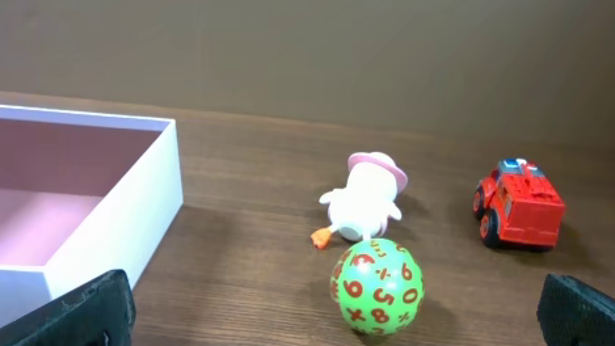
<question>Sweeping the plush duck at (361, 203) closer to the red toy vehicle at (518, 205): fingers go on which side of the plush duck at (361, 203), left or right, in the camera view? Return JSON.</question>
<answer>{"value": "left"}</answer>
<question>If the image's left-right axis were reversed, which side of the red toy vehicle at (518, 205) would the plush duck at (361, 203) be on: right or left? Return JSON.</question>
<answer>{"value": "right"}</answer>
